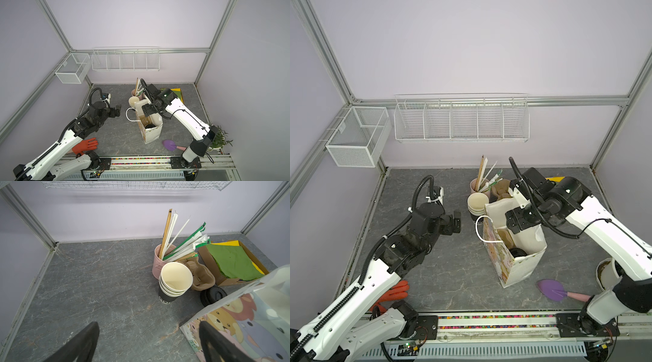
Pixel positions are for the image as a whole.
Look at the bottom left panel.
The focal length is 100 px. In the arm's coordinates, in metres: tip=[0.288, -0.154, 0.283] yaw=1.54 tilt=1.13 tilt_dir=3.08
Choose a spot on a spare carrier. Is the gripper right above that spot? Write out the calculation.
Spare carrier: pixel (200, 275)
Where the gripper would land: (140, 346)
Error right in the picture ≈ 0.249 m
Error up in the picture ≈ 0.229 m
Picture right, in the arm's axes = (cos(yaw), sin(yaw)) = (cos(1.54), sin(1.54)) = (0.031, 1.000)
Picture up, in the arm's axes = (-sin(yaw), cos(yaw)) = (-1.000, 0.031)
Move = error right × picture right + error up × picture up = 0.249 × (0.031, 1.000) + 0.229 × (-1.000, 0.031) = (-0.221, 0.256) m
Goal = tip + move = (0.288, -0.154) + (-0.221, 0.256) = (0.067, 0.102) m
Distance to move = √((-0.221)² + 0.256²) = 0.338 m
Lined up (within 0.02 m)? 0.338 ≥ 0.02, so no
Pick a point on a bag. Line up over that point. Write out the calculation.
Bag: pixel (243, 322)
Where the gripper would land: (140, 346)
Error right in the picture ≈ 0.138 m
Error up in the picture ≈ 0.014 m
Picture right, in the arm's axes = (cos(yaw), sin(yaw)) = (cos(1.54), sin(1.54)) = (0.031, 1.000)
Picture up, in the arm's axes = (-sin(yaw), cos(yaw)) = (-1.000, 0.031)
Move = error right × picture right + error up × picture up = 0.138 × (0.031, 1.000) + 0.014 × (-1.000, 0.031) = (-0.010, 0.138) m
Goal = tip + move = (0.288, -0.154) + (-0.010, 0.138) = (0.278, -0.016) m
Distance to move = √((-0.010)² + 0.138²) = 0.138 m
Lined up before moving (within 0.02 m)? 0.138 ≥ 0.02, so no
